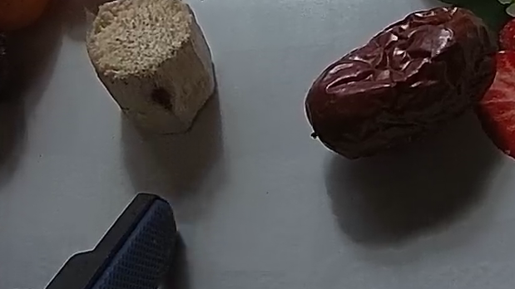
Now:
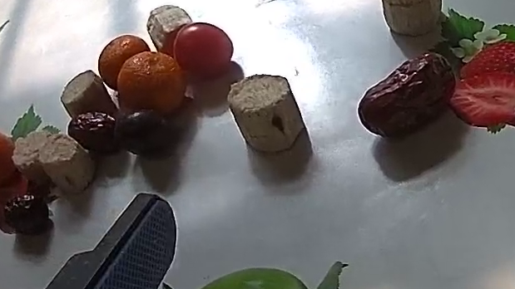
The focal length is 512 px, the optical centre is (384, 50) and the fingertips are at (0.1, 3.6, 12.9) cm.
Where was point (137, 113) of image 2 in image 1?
out of view
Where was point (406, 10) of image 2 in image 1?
out of view
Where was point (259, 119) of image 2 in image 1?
[129, 89]
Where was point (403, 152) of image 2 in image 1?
[378, 185]
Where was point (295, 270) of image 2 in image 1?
out of view
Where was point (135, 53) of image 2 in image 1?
out of view
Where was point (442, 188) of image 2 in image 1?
[433, 272]
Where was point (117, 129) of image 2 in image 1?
out of view
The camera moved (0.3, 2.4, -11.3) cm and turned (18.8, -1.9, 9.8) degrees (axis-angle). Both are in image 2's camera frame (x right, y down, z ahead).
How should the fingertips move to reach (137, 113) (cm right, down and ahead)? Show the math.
Same point in image 1: out of view, so can't triangulate
Depth ≈ 22.0 cm
Right of the camera ≈ -11.6 cm
Down from the camera ≈ 3.0 cm
Offset = (right, down, depth) − fingertips = (-11.6, 3.0, 22.0) − (0.1, 3.6, 12.9) = (-11.7, -0.6, 9.1) cm
Would the fingertips close on that exact spot? no
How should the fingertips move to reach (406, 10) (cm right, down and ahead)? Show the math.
Same point in image 1: out of view, so can't triangulate
Depth ≈ 25.8 cm
Right of the camera = (x − centre x) × depth / focal length = (406 − 384) × 25.8 / 512 = 1.1 cm
Down from the camera = (y − centre y) × depth / focal length = (10 − 50) × 25.8 / 512 = -2.0 cm
Offset = (right, down, depth) − fingertips = (1.1, -2.0, 25.8) − (0.1, 3.6, 12.9) = (1.0, -5.6, 12.9) cm
Would the fingertips close on that exact spot? no
